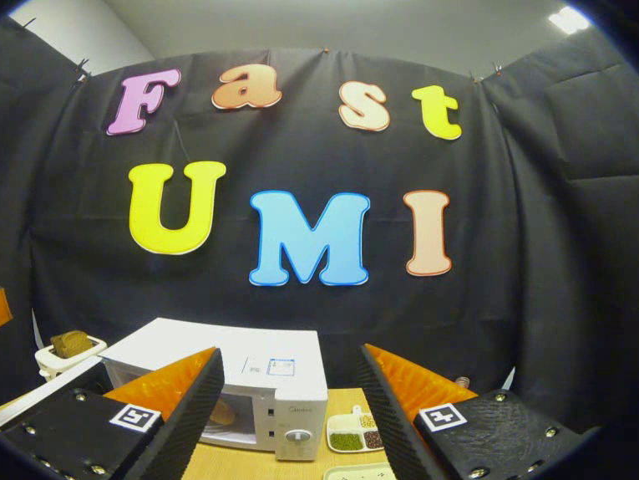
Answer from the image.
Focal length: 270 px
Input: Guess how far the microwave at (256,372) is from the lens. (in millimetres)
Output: The microwave at (256,372) sits about 377 millimetres away.
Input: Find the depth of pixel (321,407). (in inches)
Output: 12.6 inches from the camera.
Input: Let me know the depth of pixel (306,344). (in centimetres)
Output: Close to 51.2 centimetres.
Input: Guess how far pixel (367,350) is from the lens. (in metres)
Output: 0.141 metres.
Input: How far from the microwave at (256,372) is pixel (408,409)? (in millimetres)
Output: That's roughly 368 millimetres.
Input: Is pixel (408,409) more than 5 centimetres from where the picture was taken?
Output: yes
